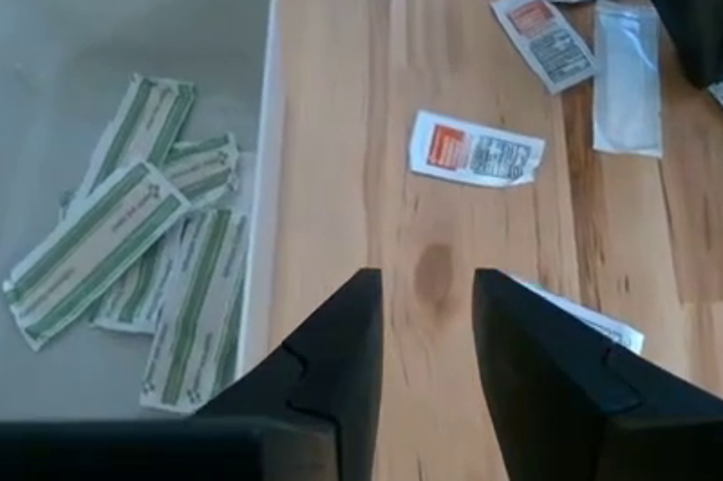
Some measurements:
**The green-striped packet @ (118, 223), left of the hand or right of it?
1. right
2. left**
2

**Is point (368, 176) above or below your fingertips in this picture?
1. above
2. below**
1

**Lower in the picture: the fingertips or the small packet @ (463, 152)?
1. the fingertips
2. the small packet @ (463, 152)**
1

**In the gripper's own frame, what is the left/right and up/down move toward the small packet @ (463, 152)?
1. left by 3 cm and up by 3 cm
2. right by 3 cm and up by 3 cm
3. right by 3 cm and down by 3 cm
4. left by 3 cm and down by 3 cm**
3

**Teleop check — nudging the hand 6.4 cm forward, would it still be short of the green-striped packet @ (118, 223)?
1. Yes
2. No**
1

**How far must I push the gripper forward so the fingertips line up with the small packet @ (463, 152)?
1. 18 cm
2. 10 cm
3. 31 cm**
1

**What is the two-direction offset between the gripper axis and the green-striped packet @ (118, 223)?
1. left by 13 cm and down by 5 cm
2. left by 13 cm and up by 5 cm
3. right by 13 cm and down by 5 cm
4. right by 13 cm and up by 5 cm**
1

